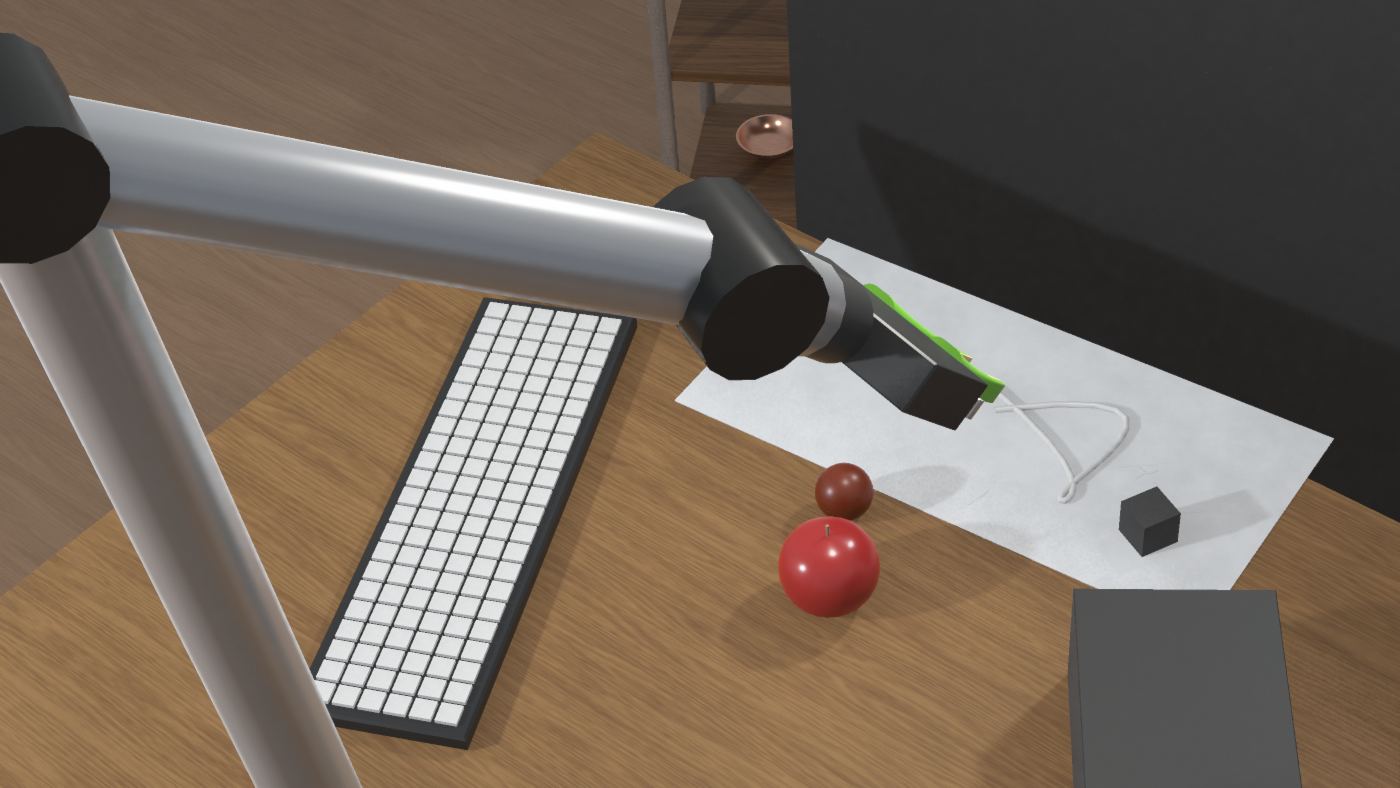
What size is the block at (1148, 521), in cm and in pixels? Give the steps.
True span ≈ 4.3 cm
Opposite edges: (1122, 533), (1177, 509)
Apparent span = √((1177 - 1122)² + (533 - 509)²) = 60 px
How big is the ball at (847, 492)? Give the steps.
True span ≈ 4.2 cm
Opposite edges: (815, 492), (872, 492)
Apparent span = 872 - 815 = 57 px
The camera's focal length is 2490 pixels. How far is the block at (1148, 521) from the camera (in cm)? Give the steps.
Distance = focal length · true span / apparent span = 2490 · 4.3 / 60 = 178.4 cm
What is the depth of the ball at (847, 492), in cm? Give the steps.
Distance = focal length · true span / apparent span = 2490 · 4.2 / 57 = 183.5 cm
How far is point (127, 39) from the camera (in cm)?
344.6
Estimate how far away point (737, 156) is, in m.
3.160
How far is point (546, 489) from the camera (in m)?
1.865
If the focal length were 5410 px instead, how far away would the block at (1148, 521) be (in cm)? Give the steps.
Distance = focal length · true span / apparent span = 5410 · 4.3 / 60 = 387.7 cm
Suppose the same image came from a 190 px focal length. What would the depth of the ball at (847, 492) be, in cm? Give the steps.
Distance = focal length · true span / apparent span = 190 · 4.2 / 57 = 14.0 cm
